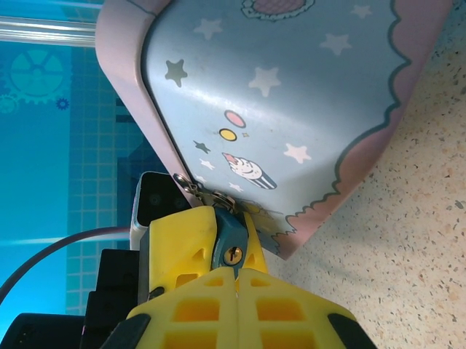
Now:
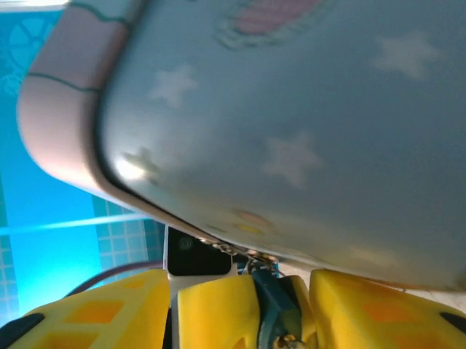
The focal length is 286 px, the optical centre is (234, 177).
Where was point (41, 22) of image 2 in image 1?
[45, 54]
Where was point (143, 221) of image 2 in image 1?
[117, 241]
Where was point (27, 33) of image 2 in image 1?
[29, 61]
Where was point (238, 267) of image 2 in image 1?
hidden
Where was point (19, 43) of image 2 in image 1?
[20, 68]
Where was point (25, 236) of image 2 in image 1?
out of view
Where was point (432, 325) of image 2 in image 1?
on the gripper
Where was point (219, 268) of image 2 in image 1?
hidden
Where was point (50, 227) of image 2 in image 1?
[20, 243]
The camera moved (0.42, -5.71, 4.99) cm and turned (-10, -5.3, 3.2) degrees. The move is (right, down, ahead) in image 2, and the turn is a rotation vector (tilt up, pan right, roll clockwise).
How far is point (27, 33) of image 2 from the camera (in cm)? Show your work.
Same point in image 1: (29, 61)
Lens distortion: small
With the camera's turn undone = (29, 61) rotated by (10, 5.3, -3.2) degrees = (44, 19)
Parallax in x = 44 - 27 = 17 px
Pixels from centre = 44 - 234 = -190 px
Depth = (focal length · move right - pixels from centre · move ahead) / parallax = (286 · 0.42 - (-190) · 4.99) / 17 = (120.12 - (-948.1)) / 17 = 1068.22 / 17 = 62.8 cm
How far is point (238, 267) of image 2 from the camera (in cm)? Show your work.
Same point in image 1: hidden, so can't triangulate
Depth by eye ≈ 18.9 cm
